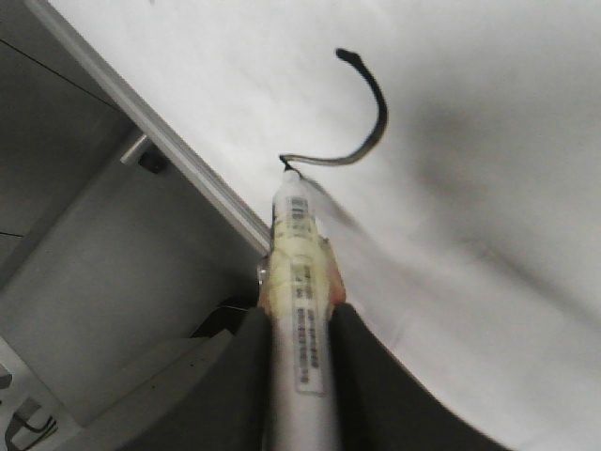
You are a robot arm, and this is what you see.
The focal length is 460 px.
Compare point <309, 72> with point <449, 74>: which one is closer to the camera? Point <449, 74>.
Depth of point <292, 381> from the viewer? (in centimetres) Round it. 9 centimeters.
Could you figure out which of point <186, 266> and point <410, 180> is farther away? Point <186, 266>.
